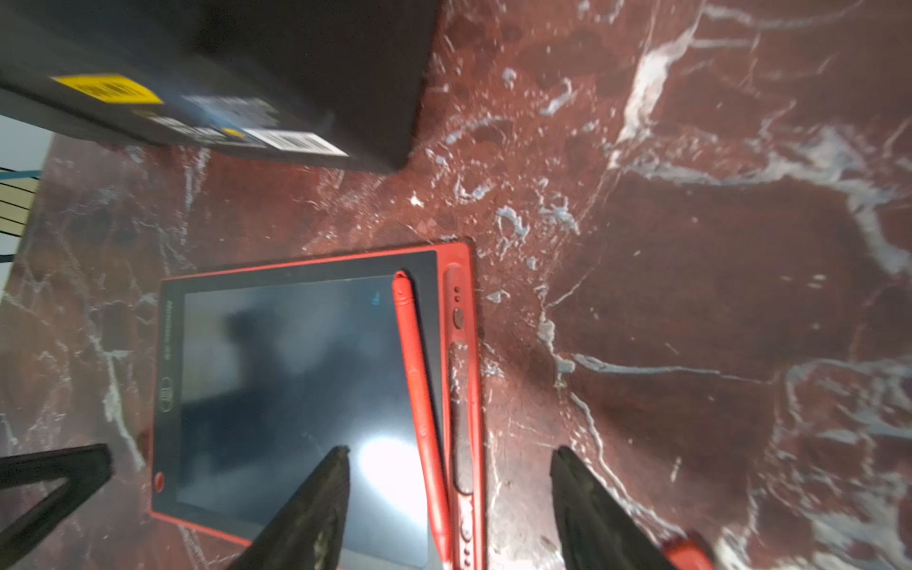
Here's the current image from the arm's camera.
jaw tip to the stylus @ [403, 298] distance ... 72 mm.
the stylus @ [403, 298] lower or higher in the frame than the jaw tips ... Higher.
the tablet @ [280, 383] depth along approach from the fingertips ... 70 mm.
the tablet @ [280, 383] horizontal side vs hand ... Left.
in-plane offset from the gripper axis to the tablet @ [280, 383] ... 93 mm left; 37 mm down.
